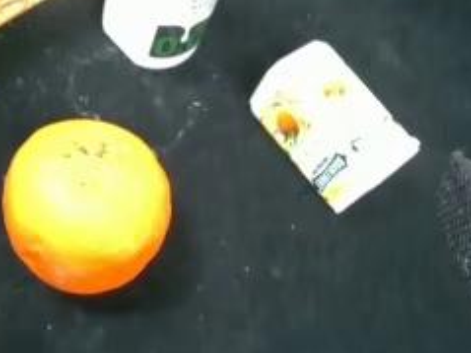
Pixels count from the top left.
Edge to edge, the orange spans 68 mm.
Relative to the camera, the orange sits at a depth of 248 mm.
